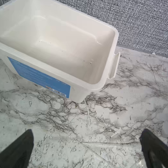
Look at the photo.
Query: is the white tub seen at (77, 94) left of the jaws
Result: yes
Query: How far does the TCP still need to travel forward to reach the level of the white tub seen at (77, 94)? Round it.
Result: 7 in
